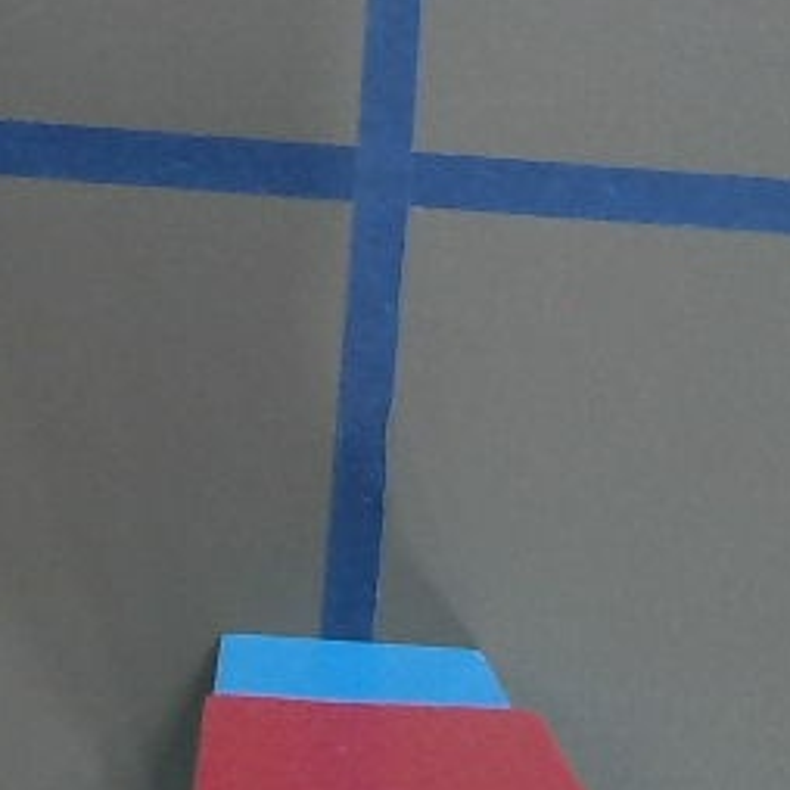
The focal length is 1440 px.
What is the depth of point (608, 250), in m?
0.264
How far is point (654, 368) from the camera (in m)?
0.265
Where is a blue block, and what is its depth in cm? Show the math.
Pixel: (328, 670)
Edges: (220, 662), (499, 682)
Apparent size = √((499 - 220)² + (682 - 662)²) = 280 px
Physical size ≈ 4.8 cm
Depth = focal length · physical size / apparent size = 1440 · 4.8 / 280 = 24.7 cm
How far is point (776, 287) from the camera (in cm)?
26.5
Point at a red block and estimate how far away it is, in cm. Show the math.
Pixel: (287, 763)
Edges: (200, 762), (564, 762)
Apparent size = 564 - 200 = 364 px
Physical size ≈ 5.0 cm
Depth = focal length · physical size / apparent size = 1440 · 5.0 / 364 = 19.8 cm
